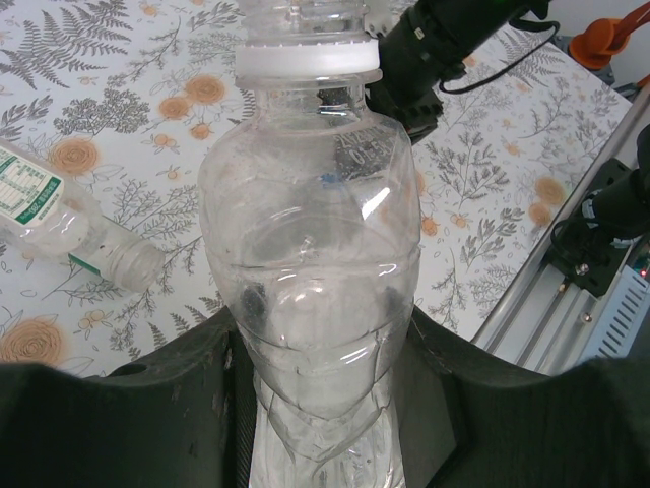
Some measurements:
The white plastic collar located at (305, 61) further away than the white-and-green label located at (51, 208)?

no

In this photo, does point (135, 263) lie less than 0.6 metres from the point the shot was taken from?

yes

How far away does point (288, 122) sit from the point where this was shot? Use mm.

In camera coordinates, point (288, 122) has a depth of 82 millimetres.

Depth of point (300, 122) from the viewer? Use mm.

The camera sees point (300, 122) at a depth of 82 millimetres.

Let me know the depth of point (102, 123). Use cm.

Point (102, 123) has a depth from the camera of 38.2 centimetres.

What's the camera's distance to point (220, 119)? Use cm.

The camera sees point (220, 119) at a depth of 41.2 centimetres.

